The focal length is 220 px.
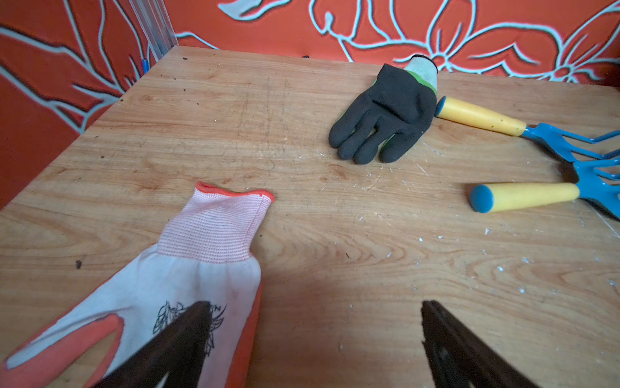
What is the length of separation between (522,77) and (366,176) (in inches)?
16.32

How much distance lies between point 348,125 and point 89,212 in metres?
0.259

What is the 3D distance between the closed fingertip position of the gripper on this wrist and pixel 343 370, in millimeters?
68

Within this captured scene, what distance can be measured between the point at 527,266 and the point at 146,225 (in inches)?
12.49

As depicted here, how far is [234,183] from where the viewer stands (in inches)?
8.33

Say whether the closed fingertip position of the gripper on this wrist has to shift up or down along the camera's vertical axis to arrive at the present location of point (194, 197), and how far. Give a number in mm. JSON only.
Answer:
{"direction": "up", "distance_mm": 43}

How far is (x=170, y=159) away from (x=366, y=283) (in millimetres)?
223

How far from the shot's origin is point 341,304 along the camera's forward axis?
0.154 metres

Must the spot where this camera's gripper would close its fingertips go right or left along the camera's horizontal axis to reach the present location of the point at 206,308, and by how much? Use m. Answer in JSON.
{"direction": "left", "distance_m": 0.047}

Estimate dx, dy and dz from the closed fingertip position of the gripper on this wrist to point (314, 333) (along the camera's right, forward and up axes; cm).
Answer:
(0.1, 4.8, -3.9)

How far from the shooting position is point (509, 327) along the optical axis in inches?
5.94

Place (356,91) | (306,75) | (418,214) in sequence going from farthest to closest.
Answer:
(306,75), (356,91), (418,214)

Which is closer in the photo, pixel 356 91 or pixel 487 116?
pixel 487 116

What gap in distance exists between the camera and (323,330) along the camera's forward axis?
144mm

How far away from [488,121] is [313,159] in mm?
226

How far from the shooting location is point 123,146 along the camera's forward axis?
0.238 m

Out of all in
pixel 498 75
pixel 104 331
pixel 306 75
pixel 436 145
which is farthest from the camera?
pixel 498 75

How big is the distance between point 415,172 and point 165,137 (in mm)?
283

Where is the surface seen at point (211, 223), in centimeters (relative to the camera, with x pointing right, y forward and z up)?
(-7.9, 16.8, -2.6)

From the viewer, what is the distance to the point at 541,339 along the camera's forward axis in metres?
0.147

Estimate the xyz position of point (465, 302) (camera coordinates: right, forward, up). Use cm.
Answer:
(11.2, 15.9, -7.9)

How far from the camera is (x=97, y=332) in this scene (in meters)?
0.135

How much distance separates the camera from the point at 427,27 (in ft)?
1.202

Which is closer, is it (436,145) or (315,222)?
(315,222)

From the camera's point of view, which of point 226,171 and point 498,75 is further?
point 498,75

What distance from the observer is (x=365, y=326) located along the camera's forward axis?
14.7cm

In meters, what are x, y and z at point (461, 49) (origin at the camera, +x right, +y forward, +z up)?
(0.264, 0.383, 0.228)
